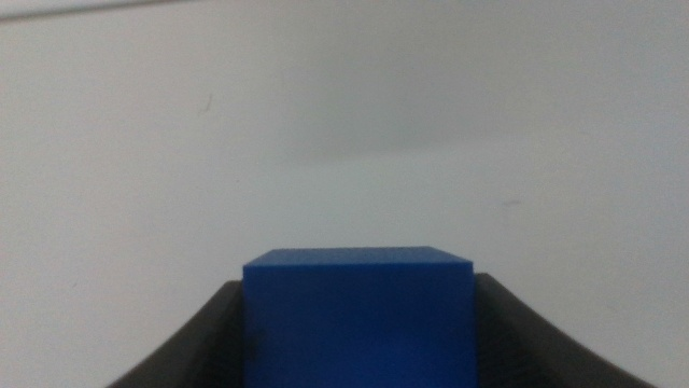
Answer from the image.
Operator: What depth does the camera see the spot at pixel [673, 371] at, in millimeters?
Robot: Maybe 262mm.
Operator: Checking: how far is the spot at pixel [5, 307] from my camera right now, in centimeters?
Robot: It's about 24.5cm away.
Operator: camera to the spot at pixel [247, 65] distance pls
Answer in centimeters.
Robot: Roughly 25.8cm.
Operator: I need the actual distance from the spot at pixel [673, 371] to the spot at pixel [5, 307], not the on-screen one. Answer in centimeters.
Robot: Around 35.0cm, point to point.
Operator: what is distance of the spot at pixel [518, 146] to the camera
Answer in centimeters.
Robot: 26.4cm or so.
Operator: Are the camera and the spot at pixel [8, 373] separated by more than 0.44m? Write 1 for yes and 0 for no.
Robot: 0
